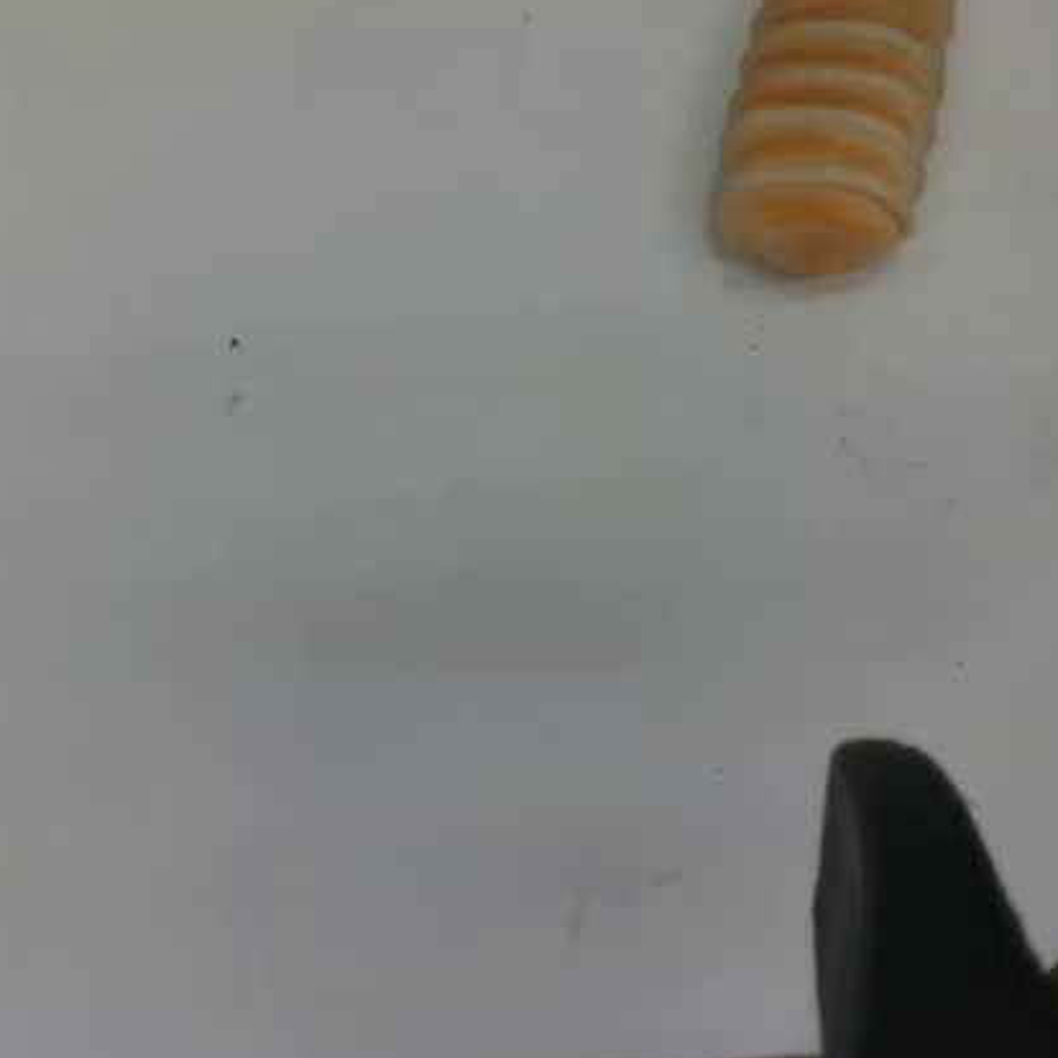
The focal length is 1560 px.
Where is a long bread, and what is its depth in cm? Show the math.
Pixel: (842, 83)
Opposite edges: (741, 66), (939, 106)
Size in the image = √((939 - 741)² + (106 - 66)²) = 202 px
Physical size ≈ 6.3 cm
Depth = focal length · physical size / size in the image = 1560 · 6.3 / 202 = 48.7 cm
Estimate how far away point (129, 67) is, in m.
0.553
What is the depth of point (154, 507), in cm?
47.7
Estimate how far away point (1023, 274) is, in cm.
49.9
